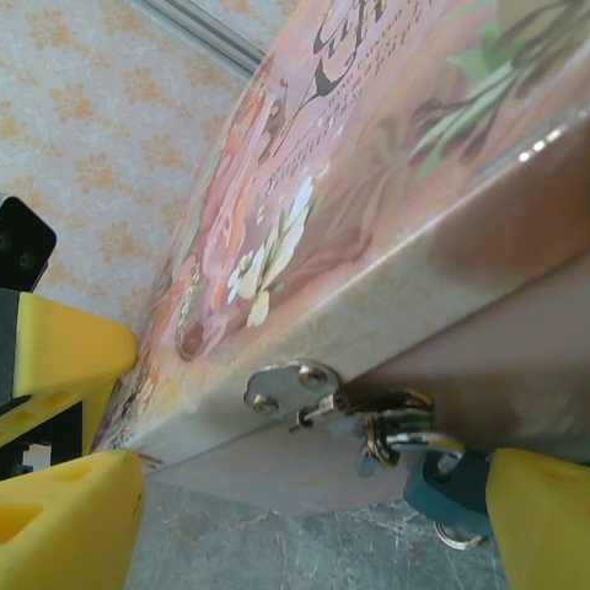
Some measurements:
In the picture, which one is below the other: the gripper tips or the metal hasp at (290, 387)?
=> The gripper tips
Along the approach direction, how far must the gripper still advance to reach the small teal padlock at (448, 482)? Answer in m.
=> 0.008 meters
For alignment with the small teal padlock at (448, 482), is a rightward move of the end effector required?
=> Yes
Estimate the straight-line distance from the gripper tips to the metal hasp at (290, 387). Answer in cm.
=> 2.1 centimeters
